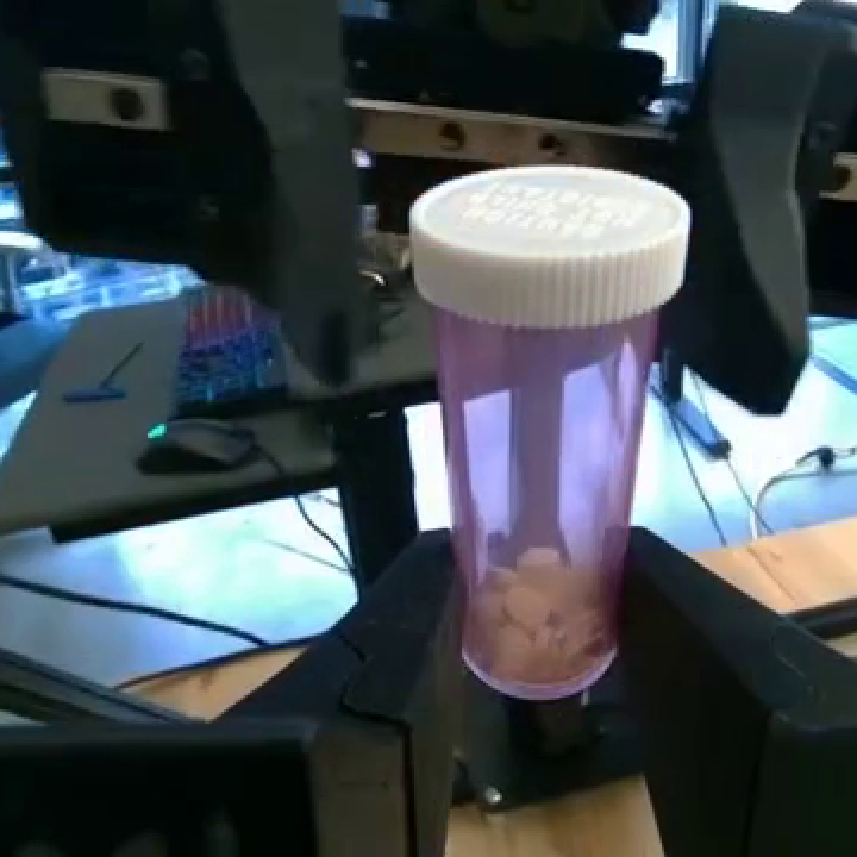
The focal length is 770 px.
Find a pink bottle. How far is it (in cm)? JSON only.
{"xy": [543, 241], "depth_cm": 7.2}
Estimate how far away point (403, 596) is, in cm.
8.3
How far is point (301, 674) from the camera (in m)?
0.07
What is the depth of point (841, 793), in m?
0.05
